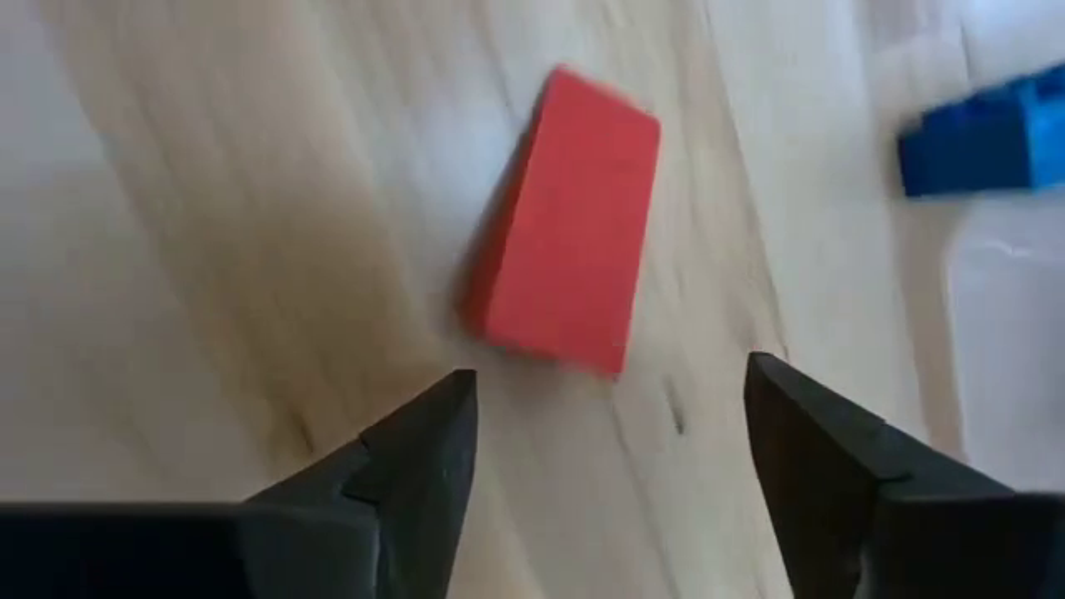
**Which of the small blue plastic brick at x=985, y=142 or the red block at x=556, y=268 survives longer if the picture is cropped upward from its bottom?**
The small blue plastic brick

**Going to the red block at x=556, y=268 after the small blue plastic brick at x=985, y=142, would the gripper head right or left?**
Left

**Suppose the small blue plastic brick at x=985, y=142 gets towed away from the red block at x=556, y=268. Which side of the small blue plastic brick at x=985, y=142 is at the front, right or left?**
Right

